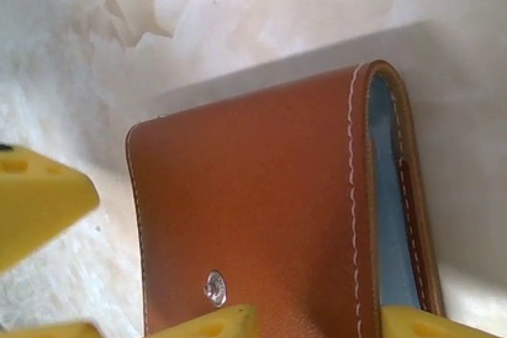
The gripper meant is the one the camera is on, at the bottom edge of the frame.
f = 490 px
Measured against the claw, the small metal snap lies left.
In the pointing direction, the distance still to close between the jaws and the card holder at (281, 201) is 2 centimetres.
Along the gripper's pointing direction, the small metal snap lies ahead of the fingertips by 3 centimetres.
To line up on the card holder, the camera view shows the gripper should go up.
